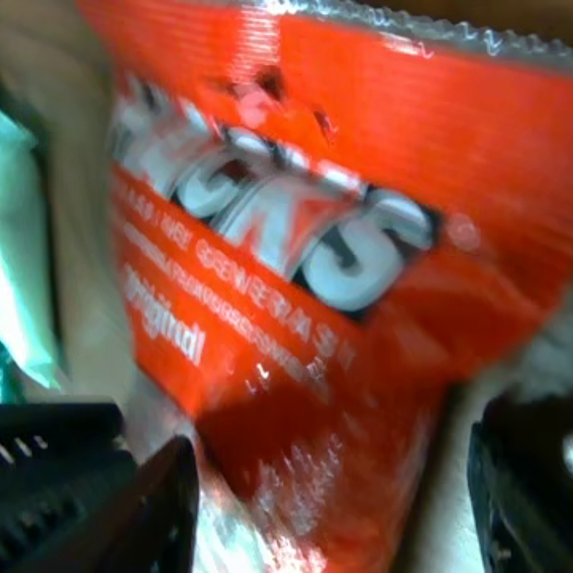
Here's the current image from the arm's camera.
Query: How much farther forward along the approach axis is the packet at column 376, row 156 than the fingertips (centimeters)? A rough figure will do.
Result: about 1 cm
